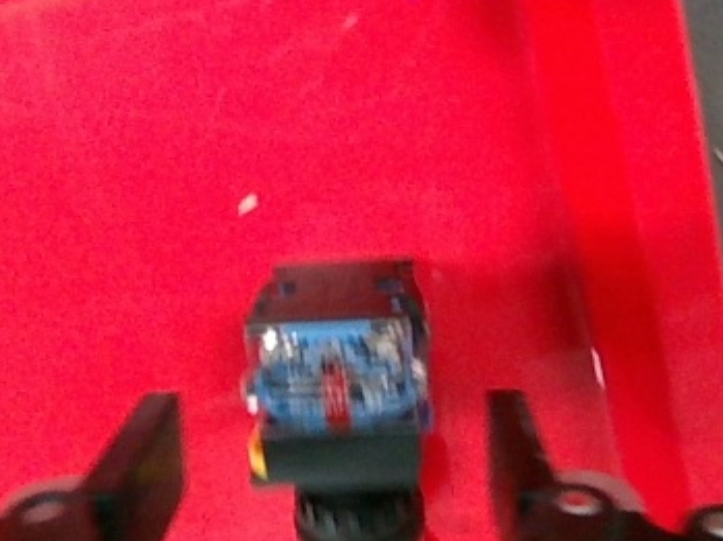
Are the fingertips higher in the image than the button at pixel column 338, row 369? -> No.
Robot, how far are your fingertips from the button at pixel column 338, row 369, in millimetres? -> 25mm.
